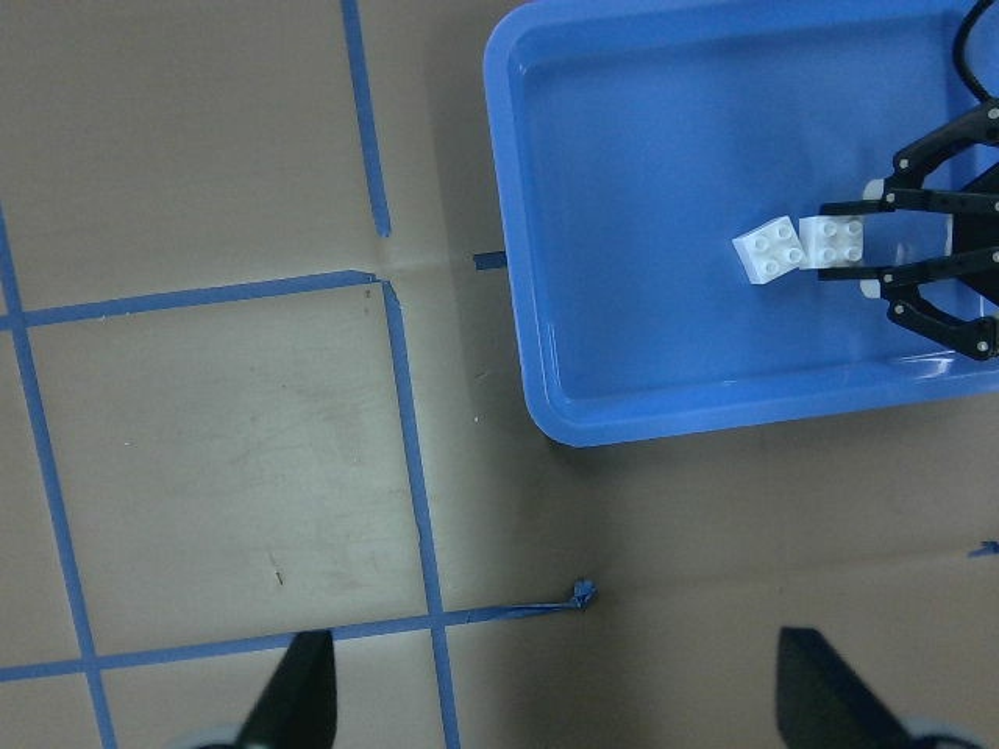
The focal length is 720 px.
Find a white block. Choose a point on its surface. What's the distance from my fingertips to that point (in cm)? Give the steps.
Where the fingertips would meet: pixel (559, 637), depth ≈ 16.0 cm
White block: pixel (768, 250), depth ≈ 45.0 cm
Ahead = object depth − fingertip depth = 45.0 − 16.0 = 29.0 cm
Right of the fingertips ≈ 15.2 cm
Down from the fingertips ≈ -13.7 cm
Distance = √(ahead² + right² + down²) = √(29.0² + 15.2² + (-13.7)²) = 35.5 cm
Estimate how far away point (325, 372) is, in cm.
47.5
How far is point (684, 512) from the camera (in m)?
0.495
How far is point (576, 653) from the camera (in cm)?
50.7
